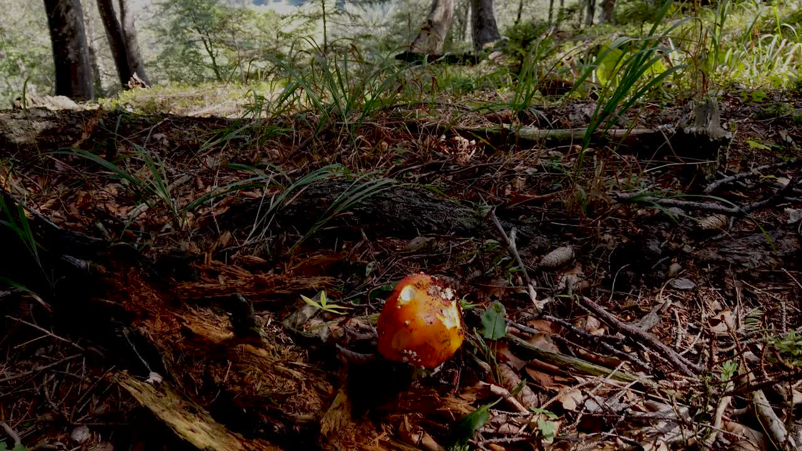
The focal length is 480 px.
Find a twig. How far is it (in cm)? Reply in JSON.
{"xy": [586, 336], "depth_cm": 47.0}
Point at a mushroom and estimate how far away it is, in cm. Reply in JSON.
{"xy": [420, 322], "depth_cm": 40.5}
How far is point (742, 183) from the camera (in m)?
0.661
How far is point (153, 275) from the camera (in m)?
0.492
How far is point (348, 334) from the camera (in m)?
0.467
